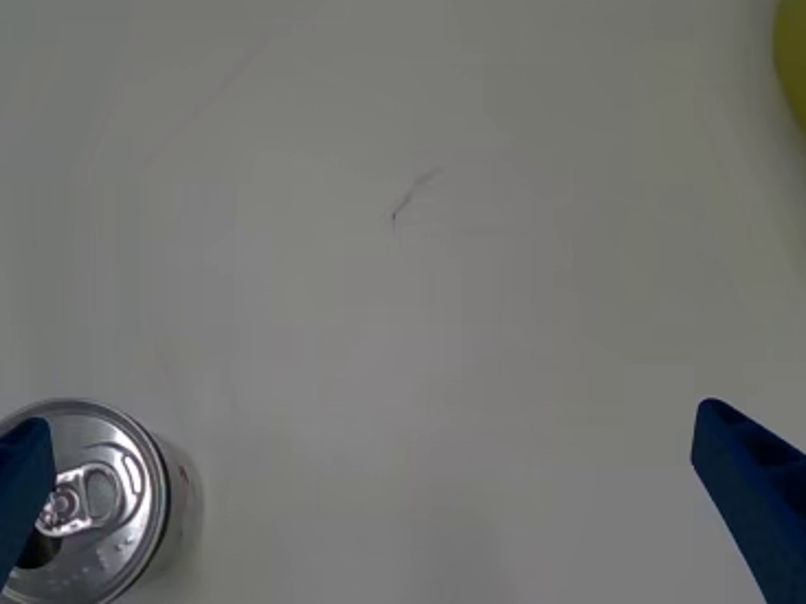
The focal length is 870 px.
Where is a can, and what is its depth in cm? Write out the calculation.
Position in the image: (115, 504)
Edge pixels: (88, 400), (104, 602)
Apparent span = √((104 − 88)² + (602 − 400)²) = 203 px
True span ≈ 4.8 cm
Depth = focal length × true span / apparent span = 870 × 4.8 / 203 = 20.6 cm
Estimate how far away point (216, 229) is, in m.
0.344
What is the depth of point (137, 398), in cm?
31.7
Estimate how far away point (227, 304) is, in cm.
33.4
